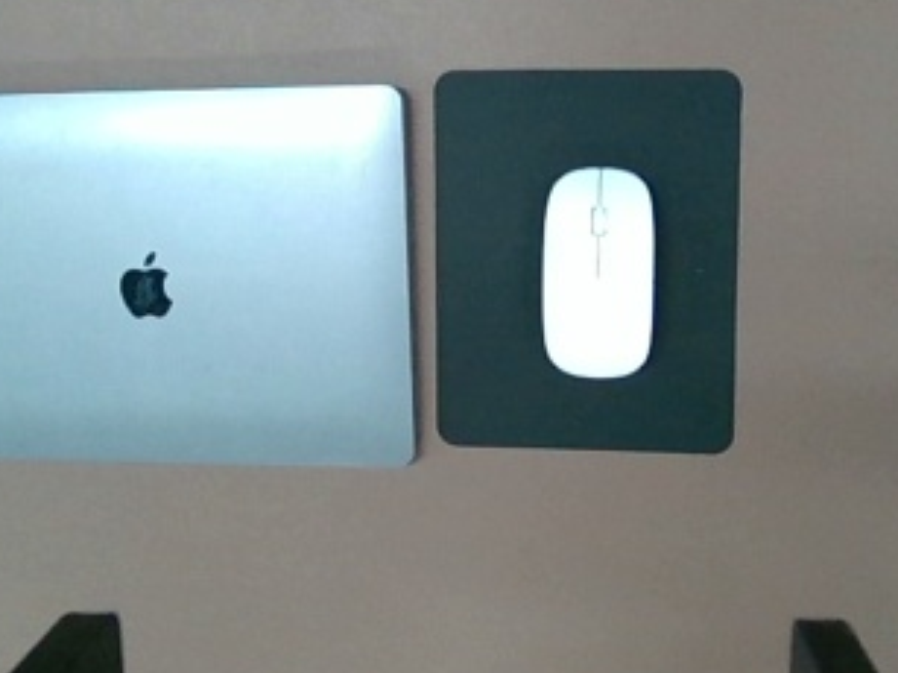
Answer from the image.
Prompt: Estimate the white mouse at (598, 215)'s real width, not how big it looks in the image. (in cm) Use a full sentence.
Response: The width of the white mouse at (598, 215) is 5.9 cm.

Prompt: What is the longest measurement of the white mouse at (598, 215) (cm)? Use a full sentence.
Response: In real life, the white mouse at (598, 215) is about 11.2 cm long.

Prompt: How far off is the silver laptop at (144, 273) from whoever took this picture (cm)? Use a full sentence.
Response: Relative to the camera, the silver laptop at (144, 273) sits at a depth of 63.7 cm.

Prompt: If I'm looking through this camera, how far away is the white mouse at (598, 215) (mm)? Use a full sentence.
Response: The camera is separated from the white mouse at (598, 215) by 599 mm.

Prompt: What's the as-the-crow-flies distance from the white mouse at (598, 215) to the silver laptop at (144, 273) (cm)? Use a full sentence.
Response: The white mouse at (598, 215) and the silver laptop at (144, 273) sit about 25.7 cm from each other.

